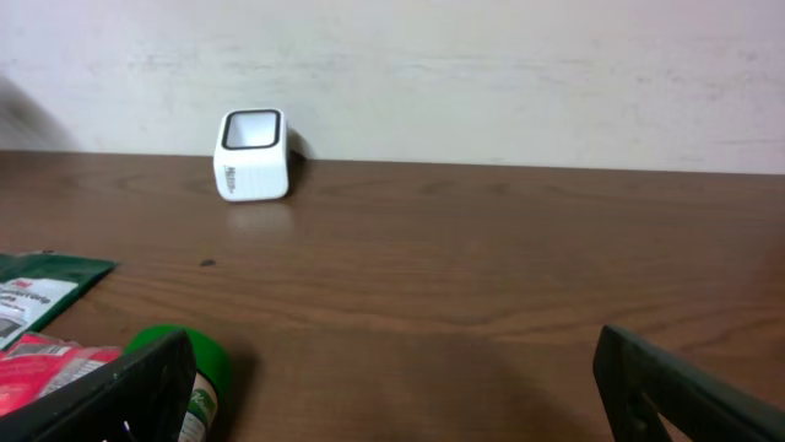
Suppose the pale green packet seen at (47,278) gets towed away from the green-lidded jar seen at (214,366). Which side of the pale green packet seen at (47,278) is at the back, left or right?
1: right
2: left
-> 1
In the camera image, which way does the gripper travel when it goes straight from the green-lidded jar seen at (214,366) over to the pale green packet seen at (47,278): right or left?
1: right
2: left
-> 2
